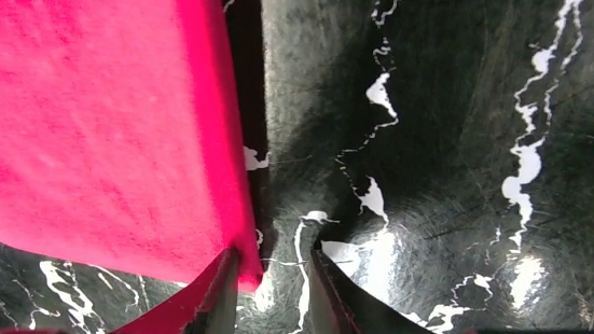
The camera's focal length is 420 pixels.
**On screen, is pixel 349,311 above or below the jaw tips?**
below

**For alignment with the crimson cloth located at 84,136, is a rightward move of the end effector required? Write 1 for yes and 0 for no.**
0

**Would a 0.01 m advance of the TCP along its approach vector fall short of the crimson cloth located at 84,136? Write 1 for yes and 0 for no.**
1

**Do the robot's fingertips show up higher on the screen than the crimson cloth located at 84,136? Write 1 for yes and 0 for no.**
0

